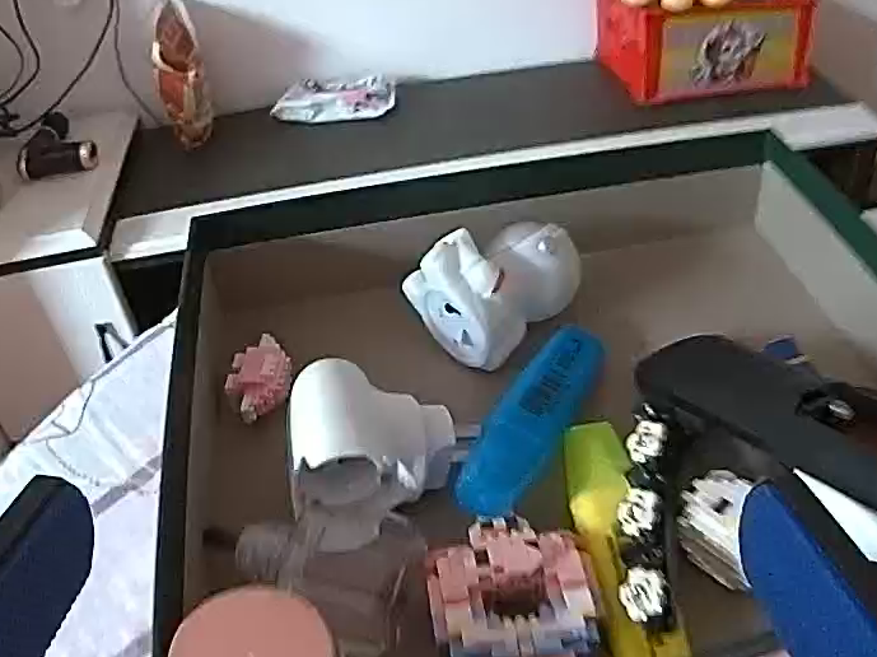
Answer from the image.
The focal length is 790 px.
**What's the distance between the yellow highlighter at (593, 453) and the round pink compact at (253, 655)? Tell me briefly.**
About 13.5 centimetres apart.

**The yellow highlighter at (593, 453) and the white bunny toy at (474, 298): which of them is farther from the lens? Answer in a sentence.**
My answer is the white bunny toy.

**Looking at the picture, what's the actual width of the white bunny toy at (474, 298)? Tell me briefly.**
4.7 centimetres

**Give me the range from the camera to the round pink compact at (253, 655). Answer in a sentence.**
I'd say 17.6 centimetres.

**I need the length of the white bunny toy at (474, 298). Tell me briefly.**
6.7 centimetres or so.

